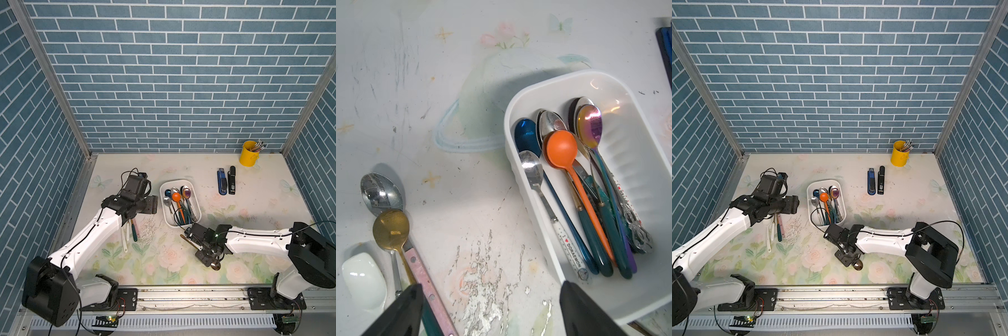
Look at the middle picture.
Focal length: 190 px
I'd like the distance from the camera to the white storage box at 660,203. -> ~23.7 cm.
